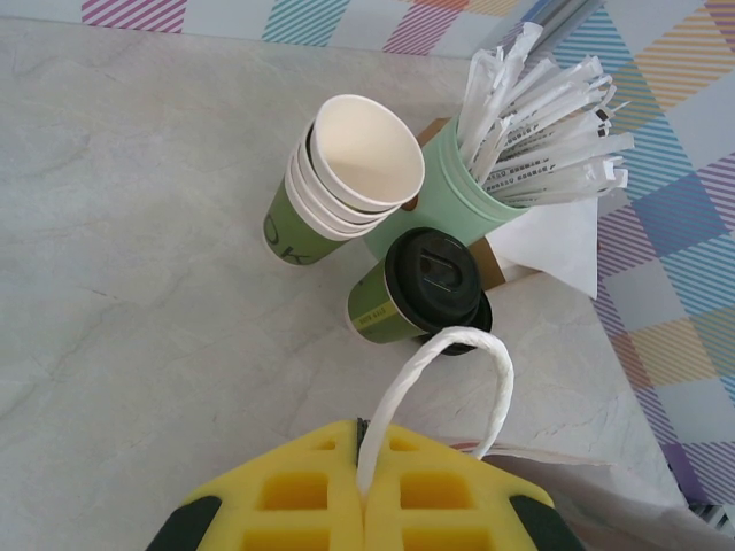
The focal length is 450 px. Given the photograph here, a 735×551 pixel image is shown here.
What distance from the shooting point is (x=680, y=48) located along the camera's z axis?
56.6 centimetres

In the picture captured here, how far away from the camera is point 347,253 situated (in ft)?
1.53

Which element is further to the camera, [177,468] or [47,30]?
[47,30]

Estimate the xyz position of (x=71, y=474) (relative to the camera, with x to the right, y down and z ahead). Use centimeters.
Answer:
(-19.2, 13.2, 29.6)

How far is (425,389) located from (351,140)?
0.837 ft

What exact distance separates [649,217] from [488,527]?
2.320 ft

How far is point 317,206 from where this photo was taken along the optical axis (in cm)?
31.7

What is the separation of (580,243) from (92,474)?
22.02 inches

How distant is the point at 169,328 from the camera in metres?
0.36

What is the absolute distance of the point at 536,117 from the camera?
38.1 centimetres

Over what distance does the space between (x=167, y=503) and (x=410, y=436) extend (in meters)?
0.31

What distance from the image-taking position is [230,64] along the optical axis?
0.47 m

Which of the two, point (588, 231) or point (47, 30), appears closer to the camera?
point (47, 30)

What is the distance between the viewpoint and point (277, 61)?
20.04 inches

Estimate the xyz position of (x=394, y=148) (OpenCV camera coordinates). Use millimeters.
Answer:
(25, -98, 343)

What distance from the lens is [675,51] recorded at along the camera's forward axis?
22.47 inches

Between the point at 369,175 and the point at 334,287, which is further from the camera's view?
the point at 334,287
